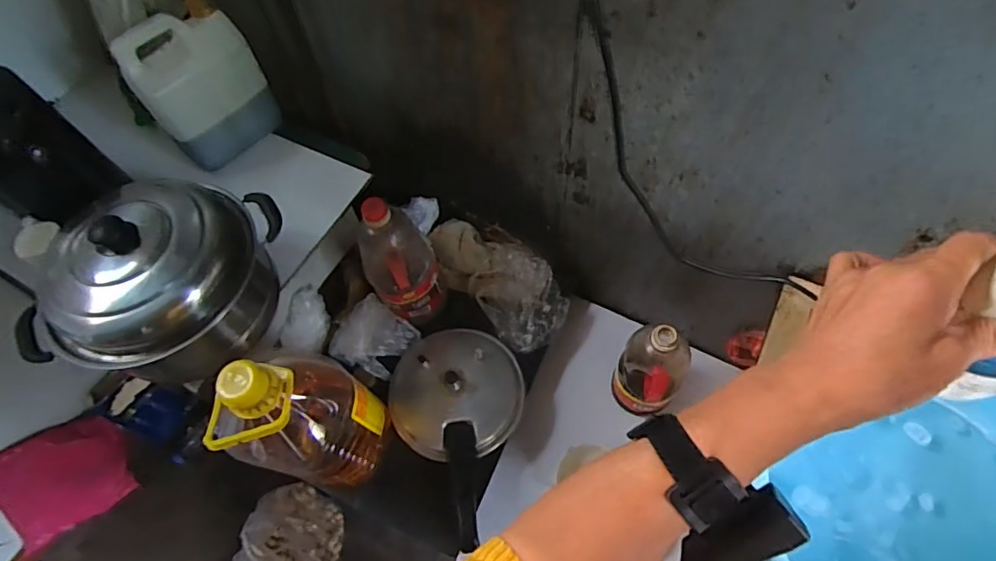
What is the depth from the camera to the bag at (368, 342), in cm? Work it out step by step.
Opposite edges: (375, 295), (330, 356)
Actual size across the view ≈ 13.0 cm
Apparent size = √((375 - 330)² + (356 - 295)²) = 76 px
Focal length ≈ 520 px
Depth = focal length · actual size / apparent size = 520 · 13.0 / 76 = 88.9 cm
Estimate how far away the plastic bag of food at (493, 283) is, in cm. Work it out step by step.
Opposite edges: (442, 222), (554, 333)
Actual size across the view ≈ 28.5 cm
Apparent size = √((554 - 442)² + (333 - 222)²) = 158 px
Depth = focal length · actual size / apparent size = 520 · 28.5 / 158 = 93.8 cm
